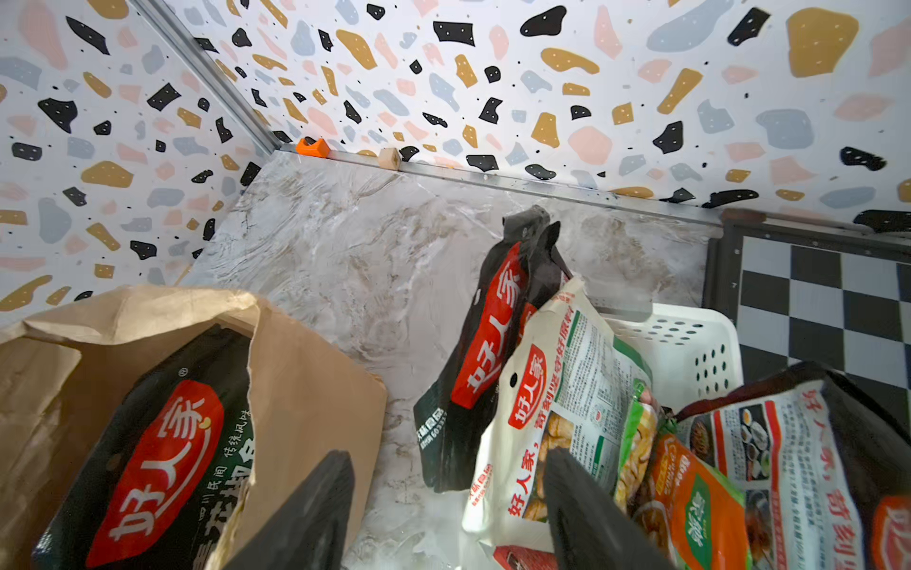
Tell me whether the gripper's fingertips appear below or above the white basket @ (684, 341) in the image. below
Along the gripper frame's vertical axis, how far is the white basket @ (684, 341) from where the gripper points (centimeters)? 11.1 centimeters down
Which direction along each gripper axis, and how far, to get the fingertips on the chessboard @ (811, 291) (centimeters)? 35.8 centimeters to the right / 6.0 centimeters down / 22.0 centimeters forward
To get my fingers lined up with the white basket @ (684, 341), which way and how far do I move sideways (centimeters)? 24.4 centimeters to the right
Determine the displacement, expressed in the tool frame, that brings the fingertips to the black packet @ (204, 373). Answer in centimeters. 19.1 centimeters to the left / 8.0 centimeters down / 12.8 centimeters forward
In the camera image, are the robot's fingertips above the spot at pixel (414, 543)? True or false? true
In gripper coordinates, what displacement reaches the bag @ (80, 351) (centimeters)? 23.5 centimeters to the left / 3.8 centimeters down / 9.8 centimeters forward
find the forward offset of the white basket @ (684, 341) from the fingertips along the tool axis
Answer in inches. 8.4 inches
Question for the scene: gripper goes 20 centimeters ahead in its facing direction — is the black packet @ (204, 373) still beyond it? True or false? false
